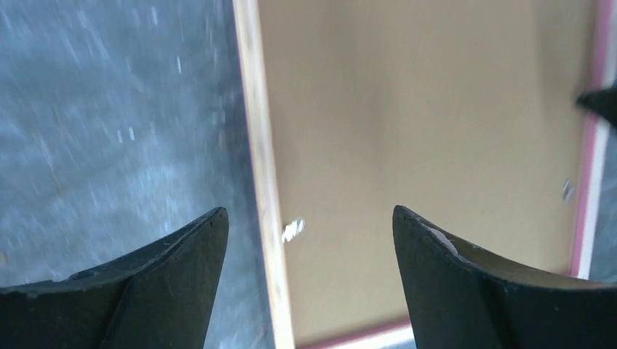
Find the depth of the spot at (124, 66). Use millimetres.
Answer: Approx. 200mm.
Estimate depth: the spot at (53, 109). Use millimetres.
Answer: Approx. 194mm.
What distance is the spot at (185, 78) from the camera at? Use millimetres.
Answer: Approx. 211mm.
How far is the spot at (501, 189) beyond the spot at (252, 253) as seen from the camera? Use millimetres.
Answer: Approx. 54mm.
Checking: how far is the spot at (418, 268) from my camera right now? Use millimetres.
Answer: Approx. 112mm.
